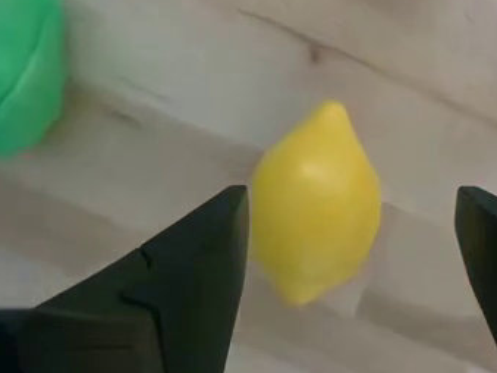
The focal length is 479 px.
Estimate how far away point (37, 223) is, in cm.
18.0
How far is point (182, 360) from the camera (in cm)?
6.7
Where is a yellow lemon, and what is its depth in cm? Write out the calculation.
Position in the image: (314, 203)
Opposite edges: (279, 141), (345, 281)
Size in the image = sqrt((345 - 279)^2 + (281 - 141)^2) = 155 px
Real size ≈ 4.8 cm
Distance = focal length * real size / size in the image = 479 * 4.8 / 155 = 14.8 cm
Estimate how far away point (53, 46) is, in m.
0.159
